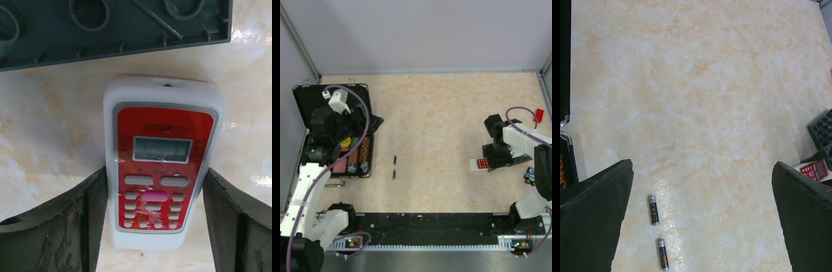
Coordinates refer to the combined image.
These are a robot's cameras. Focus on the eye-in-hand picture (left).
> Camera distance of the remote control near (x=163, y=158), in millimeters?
121 mm.
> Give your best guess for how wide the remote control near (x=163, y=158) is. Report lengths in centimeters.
5.1 cm.
